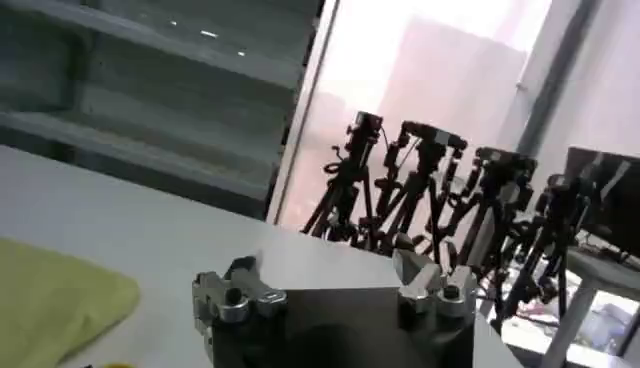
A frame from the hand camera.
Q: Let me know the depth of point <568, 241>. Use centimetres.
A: 115.2 cm
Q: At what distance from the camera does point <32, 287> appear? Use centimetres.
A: 29.4 cm
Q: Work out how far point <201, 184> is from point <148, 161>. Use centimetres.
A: 34.7 cm
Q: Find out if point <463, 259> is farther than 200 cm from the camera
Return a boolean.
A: false
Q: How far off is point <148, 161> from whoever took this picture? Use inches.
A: 41.4 in
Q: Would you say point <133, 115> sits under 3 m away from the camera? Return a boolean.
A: true
